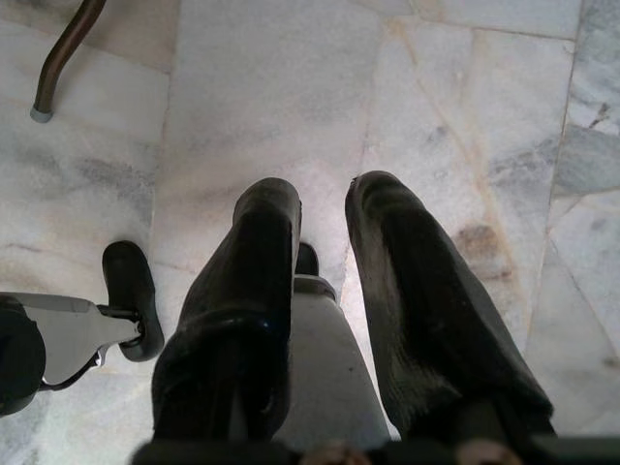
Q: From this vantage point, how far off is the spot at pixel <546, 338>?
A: approximately 0.677 metres
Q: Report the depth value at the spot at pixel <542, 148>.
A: approximately 0.659 metres
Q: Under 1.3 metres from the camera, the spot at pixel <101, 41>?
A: yep
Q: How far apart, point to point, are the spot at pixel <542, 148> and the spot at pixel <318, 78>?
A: approximately 0.398 metres
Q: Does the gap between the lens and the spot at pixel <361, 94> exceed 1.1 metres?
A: nope
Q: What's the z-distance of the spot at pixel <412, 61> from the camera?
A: approximately 0.643 metres
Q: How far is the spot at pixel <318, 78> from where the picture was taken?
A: approximately 0.639 metres
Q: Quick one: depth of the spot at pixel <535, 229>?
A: approximately 0.665 metres
